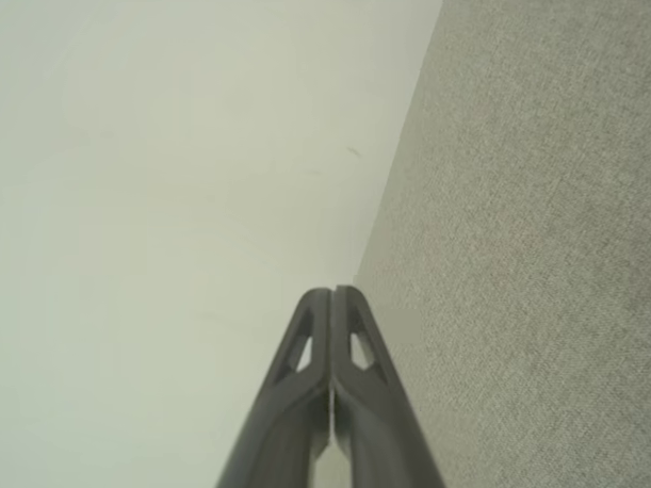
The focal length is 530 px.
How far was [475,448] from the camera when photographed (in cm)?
23.5

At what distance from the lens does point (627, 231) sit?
0.176 metres

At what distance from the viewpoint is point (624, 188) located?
0.181 meters

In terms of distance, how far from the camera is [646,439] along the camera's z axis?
0.149 meters

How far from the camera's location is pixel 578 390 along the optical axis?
7.18 inches

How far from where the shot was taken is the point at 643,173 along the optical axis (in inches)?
6.86

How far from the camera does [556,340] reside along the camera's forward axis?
197mm

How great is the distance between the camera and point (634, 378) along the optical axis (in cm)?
15.9

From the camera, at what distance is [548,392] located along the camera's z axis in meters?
0.197
